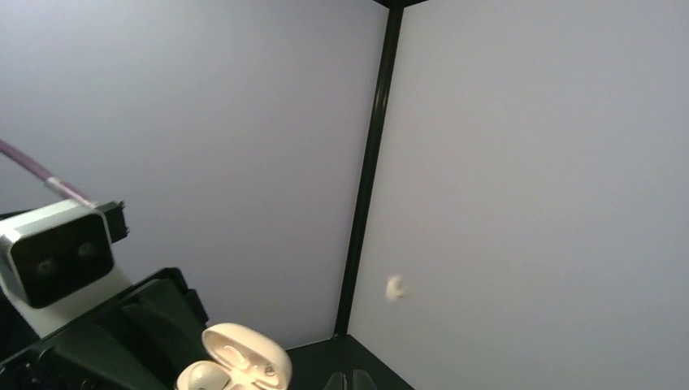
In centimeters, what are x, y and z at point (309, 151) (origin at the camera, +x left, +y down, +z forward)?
(7.6, -11.1, 87.5)

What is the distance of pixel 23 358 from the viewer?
0.167 meters

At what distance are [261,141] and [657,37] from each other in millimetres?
707

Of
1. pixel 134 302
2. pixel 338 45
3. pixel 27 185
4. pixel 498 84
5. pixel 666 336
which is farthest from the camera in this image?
pixel 338 45

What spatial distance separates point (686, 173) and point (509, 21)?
397 mm

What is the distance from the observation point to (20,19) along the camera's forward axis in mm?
533

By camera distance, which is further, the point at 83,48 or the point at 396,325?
the point at 396,325

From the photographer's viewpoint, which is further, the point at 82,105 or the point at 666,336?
the point at 82,105

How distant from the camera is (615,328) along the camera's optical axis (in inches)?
20.85

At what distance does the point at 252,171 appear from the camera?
2.613 feet

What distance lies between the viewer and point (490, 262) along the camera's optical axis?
693 mm

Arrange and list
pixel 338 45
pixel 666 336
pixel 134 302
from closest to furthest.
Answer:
pixel 134 302 < pixel 666 336 < pixel 338 45

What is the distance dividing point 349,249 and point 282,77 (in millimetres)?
500

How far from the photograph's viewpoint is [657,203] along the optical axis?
0.495m

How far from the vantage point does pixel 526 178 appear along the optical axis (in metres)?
0.640

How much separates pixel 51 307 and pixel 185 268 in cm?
60.2

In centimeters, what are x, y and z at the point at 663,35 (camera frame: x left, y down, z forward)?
(-45.8, -22.8, 49.5)

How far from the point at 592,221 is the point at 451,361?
0.409 metres

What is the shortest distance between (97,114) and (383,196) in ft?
2.135

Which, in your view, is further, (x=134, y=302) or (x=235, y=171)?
(x=235, y=171)

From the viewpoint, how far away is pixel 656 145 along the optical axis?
19.56 inches

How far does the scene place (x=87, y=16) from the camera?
0.577 m

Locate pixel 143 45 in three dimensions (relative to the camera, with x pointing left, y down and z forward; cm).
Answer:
(35.6, -27.2, 62.9)
